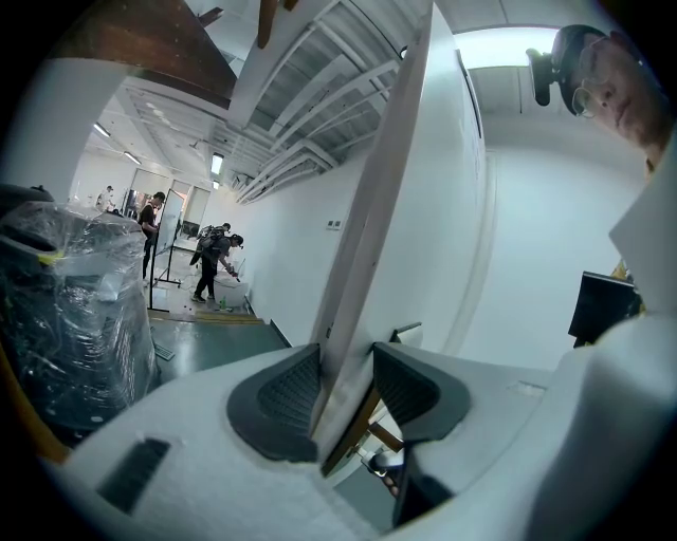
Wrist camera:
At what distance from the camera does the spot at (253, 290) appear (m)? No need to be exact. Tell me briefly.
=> The range from the camera to the spot at (253, 290) is 2.5 meters.
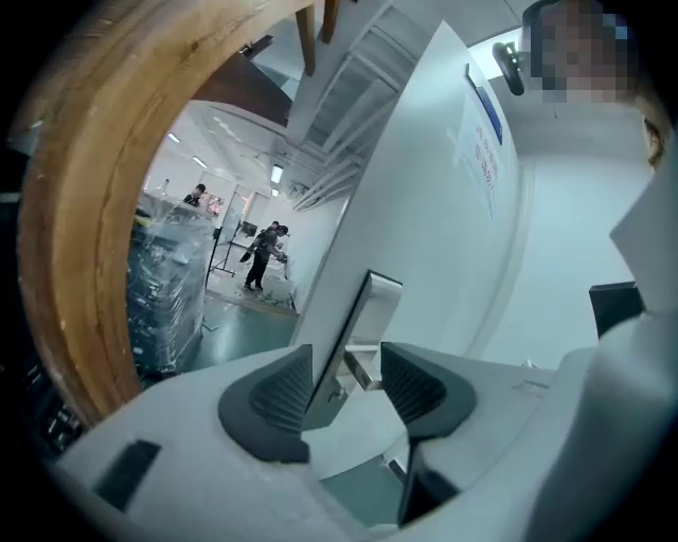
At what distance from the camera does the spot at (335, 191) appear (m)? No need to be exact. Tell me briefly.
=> The range from the camera to the spot at (335, 191) is 2.7 meters.
